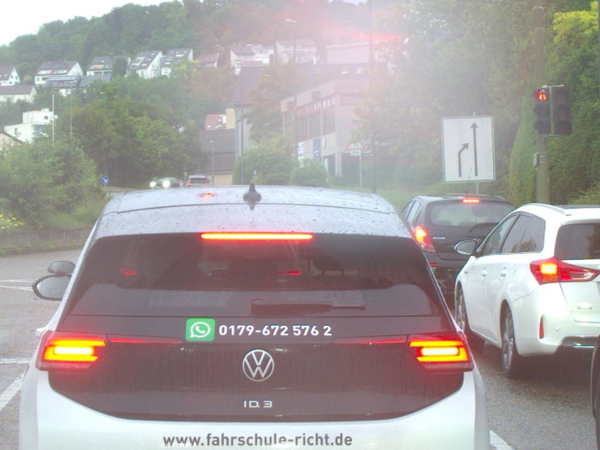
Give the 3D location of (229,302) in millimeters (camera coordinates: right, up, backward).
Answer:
(-244, -266, -5809)

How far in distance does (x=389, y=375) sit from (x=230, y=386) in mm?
546

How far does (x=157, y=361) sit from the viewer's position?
228 inches

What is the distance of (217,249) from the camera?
5918 millimetres

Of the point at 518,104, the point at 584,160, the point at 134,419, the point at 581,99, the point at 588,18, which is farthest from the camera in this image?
the point at 588,18

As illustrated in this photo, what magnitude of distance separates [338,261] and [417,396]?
54 cm

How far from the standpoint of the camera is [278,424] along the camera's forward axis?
5.80 m

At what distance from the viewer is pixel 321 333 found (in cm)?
591

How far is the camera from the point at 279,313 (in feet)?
18.9

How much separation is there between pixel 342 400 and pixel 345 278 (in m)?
0.42

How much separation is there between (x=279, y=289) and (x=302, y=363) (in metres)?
0.26

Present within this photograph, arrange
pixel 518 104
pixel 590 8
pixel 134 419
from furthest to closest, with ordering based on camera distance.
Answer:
pixel 590 8 → pixel 518 104 → pixel 134 419

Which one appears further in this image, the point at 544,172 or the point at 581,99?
the point at 544,172

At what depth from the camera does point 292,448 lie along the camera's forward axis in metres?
5.74

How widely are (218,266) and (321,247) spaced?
0.38 meters

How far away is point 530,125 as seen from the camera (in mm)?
42271

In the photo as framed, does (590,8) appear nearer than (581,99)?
No

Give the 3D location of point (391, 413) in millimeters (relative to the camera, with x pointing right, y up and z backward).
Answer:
(312, -643, -5775)

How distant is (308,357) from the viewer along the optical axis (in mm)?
5830

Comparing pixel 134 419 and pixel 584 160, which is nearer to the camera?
pixel 134 419

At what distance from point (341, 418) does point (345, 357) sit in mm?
219

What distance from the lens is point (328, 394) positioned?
5816 mm

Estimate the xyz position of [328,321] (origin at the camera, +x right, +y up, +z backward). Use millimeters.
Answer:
(98, -331, -5823)
